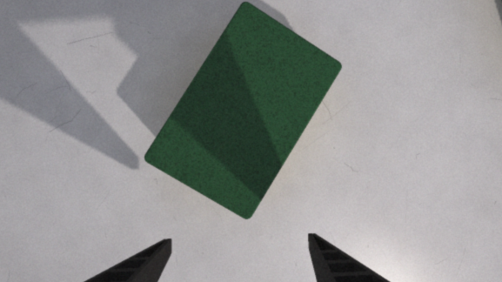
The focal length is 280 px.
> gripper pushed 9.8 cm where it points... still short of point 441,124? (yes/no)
no
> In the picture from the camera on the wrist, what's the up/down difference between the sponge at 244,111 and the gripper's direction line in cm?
6.4 up
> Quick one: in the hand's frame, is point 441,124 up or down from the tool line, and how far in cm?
5.4 up
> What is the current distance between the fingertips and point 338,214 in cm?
7.6
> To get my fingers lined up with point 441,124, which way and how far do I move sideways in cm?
13.3 to the right
